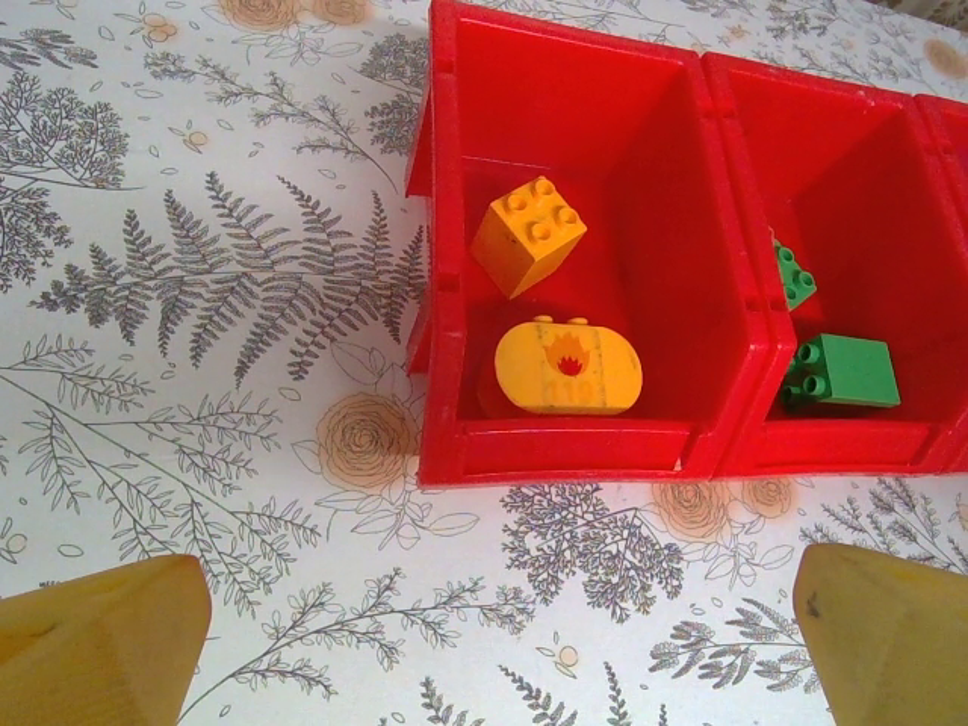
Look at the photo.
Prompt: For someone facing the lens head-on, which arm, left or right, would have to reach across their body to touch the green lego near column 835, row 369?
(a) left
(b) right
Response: b

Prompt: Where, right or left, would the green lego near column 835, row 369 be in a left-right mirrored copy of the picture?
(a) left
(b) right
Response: a

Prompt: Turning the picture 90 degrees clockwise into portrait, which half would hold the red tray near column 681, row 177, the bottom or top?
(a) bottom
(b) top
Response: a

